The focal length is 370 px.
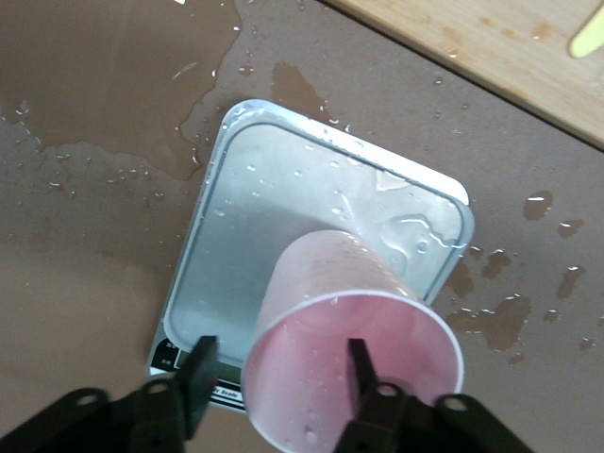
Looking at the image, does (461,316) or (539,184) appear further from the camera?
(461,316)

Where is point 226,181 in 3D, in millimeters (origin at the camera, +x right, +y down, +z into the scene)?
(-39, -25, 184)

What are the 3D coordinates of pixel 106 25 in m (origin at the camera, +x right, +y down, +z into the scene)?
(-0.105, -0.108, 0.191)

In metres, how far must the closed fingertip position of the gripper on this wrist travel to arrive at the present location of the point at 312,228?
0.071

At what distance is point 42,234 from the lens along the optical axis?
0.751ft

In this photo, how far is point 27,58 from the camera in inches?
7.67

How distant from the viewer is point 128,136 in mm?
211

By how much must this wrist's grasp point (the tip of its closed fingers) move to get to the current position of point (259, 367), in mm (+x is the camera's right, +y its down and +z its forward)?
(-8, -9, -22)

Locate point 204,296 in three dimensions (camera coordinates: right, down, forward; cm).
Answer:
(-5.7, 3.8, 20.7)

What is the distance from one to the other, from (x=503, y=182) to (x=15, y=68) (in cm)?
28.9

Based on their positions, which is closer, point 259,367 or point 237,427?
point 259,367

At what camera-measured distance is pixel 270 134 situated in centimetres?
17.7

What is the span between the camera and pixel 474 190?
23.0 centimetres

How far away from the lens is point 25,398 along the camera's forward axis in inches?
10.71

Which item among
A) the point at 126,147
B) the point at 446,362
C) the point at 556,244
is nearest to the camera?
the point at 446,362

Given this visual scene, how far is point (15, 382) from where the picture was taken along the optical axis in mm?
267

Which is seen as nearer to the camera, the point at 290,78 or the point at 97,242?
the point at 290,78

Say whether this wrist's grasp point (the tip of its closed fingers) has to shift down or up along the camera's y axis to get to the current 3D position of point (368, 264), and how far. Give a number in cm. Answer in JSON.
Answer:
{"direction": "up", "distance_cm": 4.9}

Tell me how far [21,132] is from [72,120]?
0.101ft

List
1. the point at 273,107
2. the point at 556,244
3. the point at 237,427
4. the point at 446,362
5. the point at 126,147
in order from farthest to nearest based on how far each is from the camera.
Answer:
the point at 237,427, the point at 556,244, the point at 126,147, the point at 273,107, the point at 446,362

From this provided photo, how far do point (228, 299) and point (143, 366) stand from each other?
0.113 metres

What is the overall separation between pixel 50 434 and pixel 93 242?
16.3 centimetres

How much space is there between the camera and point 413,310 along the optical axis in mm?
159

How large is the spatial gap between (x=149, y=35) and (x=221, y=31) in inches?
1.50

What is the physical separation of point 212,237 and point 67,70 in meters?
0.121

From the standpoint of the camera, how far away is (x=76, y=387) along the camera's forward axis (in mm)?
271

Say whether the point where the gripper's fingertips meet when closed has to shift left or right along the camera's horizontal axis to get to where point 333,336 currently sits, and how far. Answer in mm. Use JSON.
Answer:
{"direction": "right", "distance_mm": 26}
